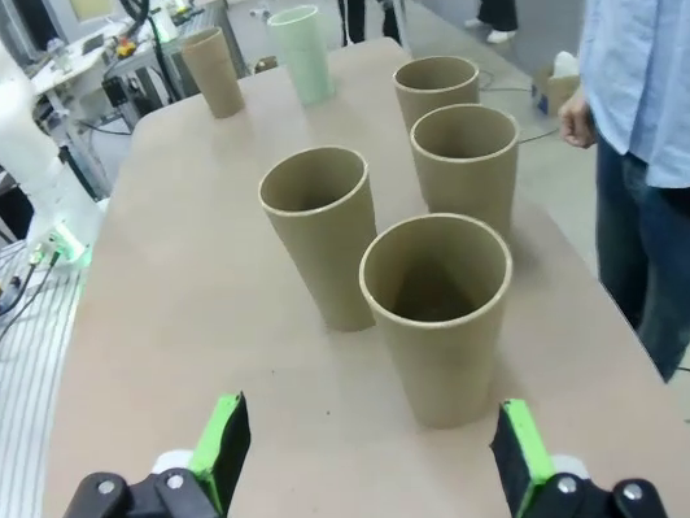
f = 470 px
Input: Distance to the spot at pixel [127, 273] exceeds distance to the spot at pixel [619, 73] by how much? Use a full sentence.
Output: How much farther the spot at pixel [127, 273] is than the spot at pixel [619, 73] from the camera: 0.11 m.
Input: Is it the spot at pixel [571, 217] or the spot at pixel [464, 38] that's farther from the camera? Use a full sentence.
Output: Of the spot at pixel [571, 217] and the spot at pixel [464, 38], the one farther from the camera is the spot at pixel [464, 38].
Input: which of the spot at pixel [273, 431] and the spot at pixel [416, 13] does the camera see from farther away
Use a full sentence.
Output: Ranking the spot at pixel [273, 431] and the spot at pixel [416, 13] by depth, the farther comes out as the spot at pixel [416, 13].
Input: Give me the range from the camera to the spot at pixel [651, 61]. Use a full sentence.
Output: The range from the camera to the spot at pixel [651, 61] is 0.42 m.
